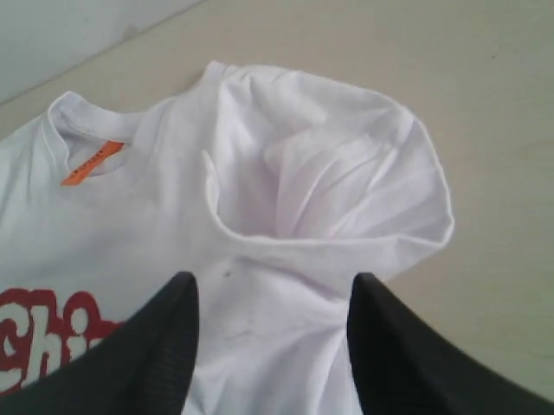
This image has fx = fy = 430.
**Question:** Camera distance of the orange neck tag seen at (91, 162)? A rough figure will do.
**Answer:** 325 mm

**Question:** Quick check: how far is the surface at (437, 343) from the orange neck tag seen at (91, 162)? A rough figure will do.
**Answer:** 301 mm

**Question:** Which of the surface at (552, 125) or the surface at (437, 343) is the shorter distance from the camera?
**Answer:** the surface at (437, 343)

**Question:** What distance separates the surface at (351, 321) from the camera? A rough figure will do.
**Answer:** 116 mm

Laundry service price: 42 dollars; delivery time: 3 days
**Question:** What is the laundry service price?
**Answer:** The laundry service price is 42 dollars.

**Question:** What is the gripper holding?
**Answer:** The gripper's fingers are open and don't appear to be holding anything.

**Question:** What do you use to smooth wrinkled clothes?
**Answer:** An iron

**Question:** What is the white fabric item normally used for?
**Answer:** Wearing as clothing

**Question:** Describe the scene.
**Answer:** A white garment with red lettering and an orange tag at its collar lies on a plain, light tan surface. Part of the fabric is folded and bunched up. Two dark gripper fingers reach in from the bottom of the view.

